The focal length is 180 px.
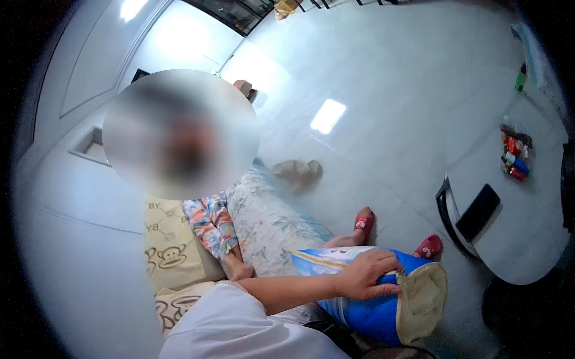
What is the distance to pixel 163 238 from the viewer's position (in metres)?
1.016

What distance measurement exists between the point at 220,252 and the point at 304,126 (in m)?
1.179

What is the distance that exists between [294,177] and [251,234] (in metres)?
0.522

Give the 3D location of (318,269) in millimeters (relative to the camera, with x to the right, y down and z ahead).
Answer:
(53, 194, 393)

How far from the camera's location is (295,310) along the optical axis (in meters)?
0.463

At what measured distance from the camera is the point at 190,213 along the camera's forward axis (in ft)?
3.320

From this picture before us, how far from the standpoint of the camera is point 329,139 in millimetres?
1260

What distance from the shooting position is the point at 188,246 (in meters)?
1.045

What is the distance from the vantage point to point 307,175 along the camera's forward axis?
120.7 cm

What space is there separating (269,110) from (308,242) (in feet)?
5.251

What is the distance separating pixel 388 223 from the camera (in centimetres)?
85.5

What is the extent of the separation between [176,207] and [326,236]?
3.880ft

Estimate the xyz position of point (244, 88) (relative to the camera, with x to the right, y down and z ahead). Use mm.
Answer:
(-643, -1209, 1982)

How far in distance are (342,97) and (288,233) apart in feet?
3.842

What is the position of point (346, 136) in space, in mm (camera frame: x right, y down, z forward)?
(338, -332, 1172)

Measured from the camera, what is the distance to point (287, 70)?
2.034m

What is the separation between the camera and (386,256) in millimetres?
260
